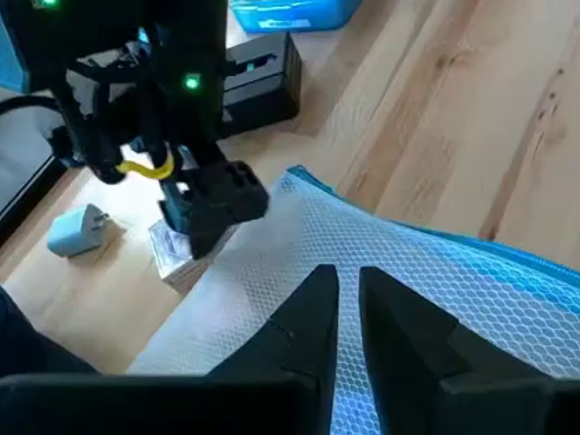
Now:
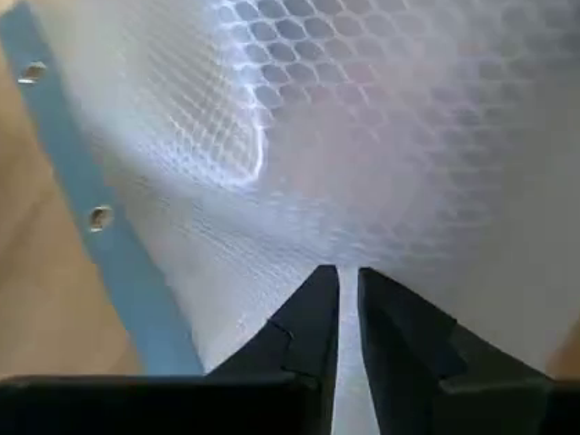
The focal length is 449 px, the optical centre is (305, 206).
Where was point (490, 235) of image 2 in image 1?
out of view
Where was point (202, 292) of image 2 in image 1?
out of view
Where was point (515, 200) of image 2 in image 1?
out of view
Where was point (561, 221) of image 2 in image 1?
out of view
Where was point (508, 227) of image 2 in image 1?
out of view
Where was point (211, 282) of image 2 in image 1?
out of view
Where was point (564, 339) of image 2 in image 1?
out of view
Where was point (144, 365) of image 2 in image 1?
out of view
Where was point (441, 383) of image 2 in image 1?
on the gripper
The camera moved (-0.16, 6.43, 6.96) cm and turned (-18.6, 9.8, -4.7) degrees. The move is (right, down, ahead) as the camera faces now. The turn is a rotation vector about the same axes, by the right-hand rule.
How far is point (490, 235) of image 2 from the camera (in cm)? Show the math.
Same point in image 1: out of view, so can't triangulate
Depth: about 17.0 cm
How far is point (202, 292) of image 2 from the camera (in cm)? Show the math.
Same point in image 1: out of view, so can't triangulate
Depth: about 19.3 cm
